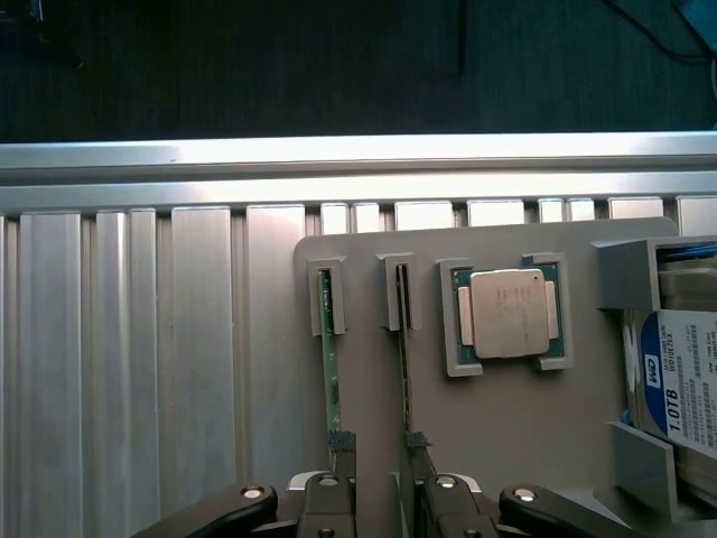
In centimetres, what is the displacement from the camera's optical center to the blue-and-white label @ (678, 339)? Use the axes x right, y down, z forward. (13.9, 2.8, 18.9)
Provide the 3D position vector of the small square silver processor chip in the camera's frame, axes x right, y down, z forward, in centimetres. (7.5, 1.4, 21.7)
